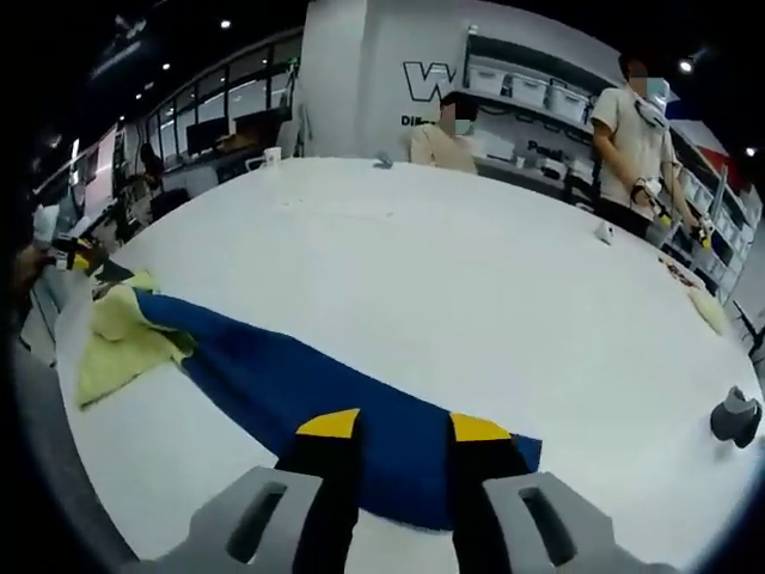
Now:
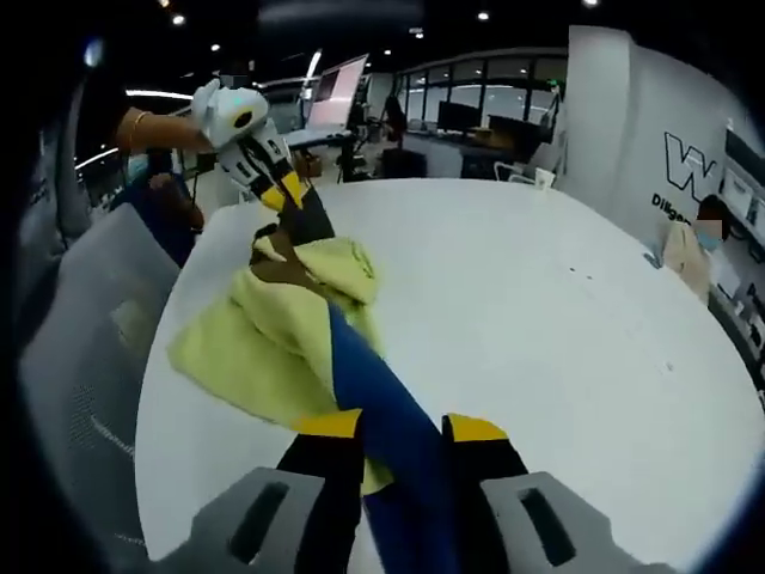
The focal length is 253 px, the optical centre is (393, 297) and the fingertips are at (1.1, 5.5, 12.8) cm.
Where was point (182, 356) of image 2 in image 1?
[84, 391]
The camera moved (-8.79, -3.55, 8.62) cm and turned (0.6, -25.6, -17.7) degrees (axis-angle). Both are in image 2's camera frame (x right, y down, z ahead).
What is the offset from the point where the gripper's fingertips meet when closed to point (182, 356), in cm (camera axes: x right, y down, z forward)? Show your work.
Match in image 1: (84, 391)
Lens distortion: too large to triangulate
Depth: about 17.7 cm
Right of the camera: about -20.7 cm
Down from the camera: about 5.8 cm
Offset = (right, down, depth) - fingertips = (-20.7, 5.8, 17.7) - (1.1, 5.5, 12.8) = (-21.8, 0.3, 4.9) cm
Between the fingers? no
